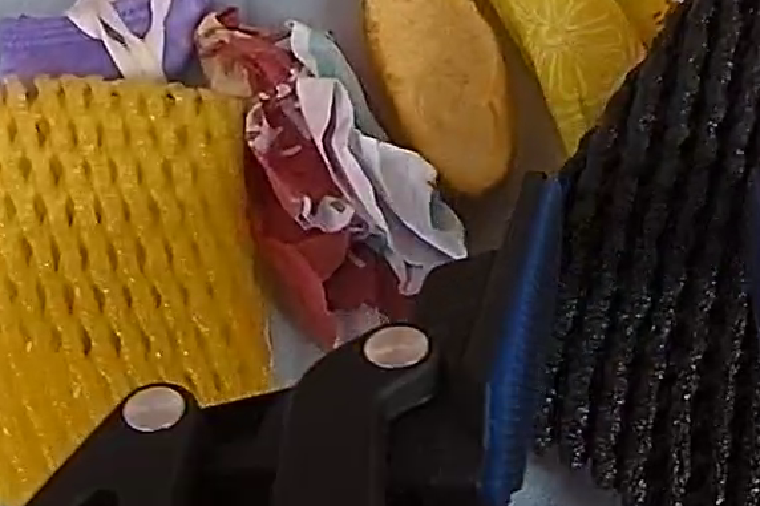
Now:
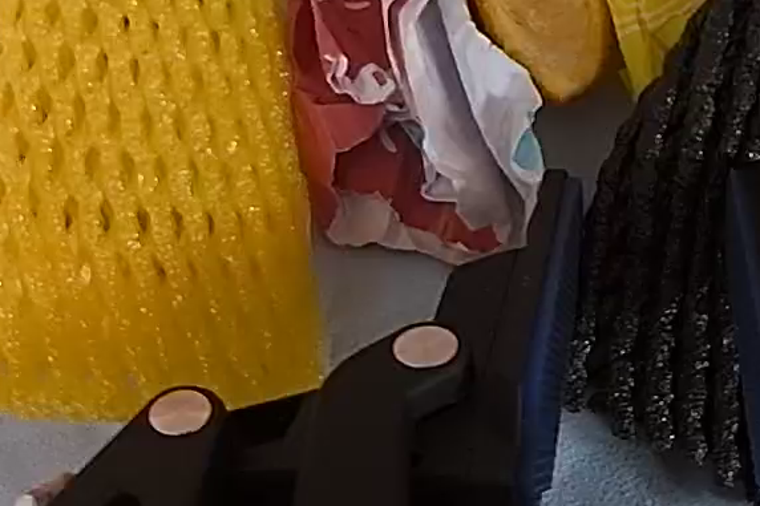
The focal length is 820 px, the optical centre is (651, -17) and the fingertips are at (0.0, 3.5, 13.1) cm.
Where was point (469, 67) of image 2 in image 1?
[391, 180]
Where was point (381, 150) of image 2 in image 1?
[354, 268]
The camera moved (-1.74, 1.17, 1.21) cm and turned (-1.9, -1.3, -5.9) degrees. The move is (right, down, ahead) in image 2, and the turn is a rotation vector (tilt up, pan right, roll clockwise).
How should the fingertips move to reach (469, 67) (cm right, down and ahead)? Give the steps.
Match in image 1: (391, 180)
Lens distortion: too large to triangulate
Depth by eye ≈ 11.8 cm
Right of the camera = (x - centre x) * depth / focal length = (469 - 651) * 11.8 / 820 = -2.6 cm
Down from the camera = (y - centre y) * depth / focal length = (67 - (-17)) * 11.8 / 820 = 1.2 cm
From the fingertips = (right, down, depth) - fingertips = (-2.6, 1.2, 11.8) - (0.0, 3.5, 13.1) = (-2.6, -2.3, -1.3) cm
Between the fingers? no
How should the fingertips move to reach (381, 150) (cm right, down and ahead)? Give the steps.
Match in image 1: (354, 268)
Lens distortion: too large to triangulate
Depth by eye ≈ 12.2 cm
Right of the camera ≈ -4.2 cm
Down from the camera ≈ 2.6 cm
From the fingertips = (right, down, depth) - fingertips = (-4.2, 2.6, 12.2) - (0.0, 3.5, 13.1) = (-4.2, -0.9, -0.9) cm
Between the fingers? maybe
